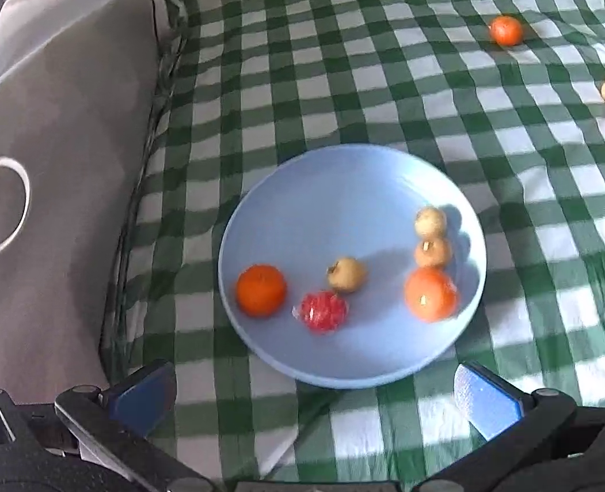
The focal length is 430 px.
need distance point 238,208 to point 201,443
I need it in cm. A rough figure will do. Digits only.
18
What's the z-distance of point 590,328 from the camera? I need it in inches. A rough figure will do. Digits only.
10
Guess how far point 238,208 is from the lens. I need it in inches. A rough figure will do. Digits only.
13
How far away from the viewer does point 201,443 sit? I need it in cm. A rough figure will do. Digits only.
27
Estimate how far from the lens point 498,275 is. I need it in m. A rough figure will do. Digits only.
0.29
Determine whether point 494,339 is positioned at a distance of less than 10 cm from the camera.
no
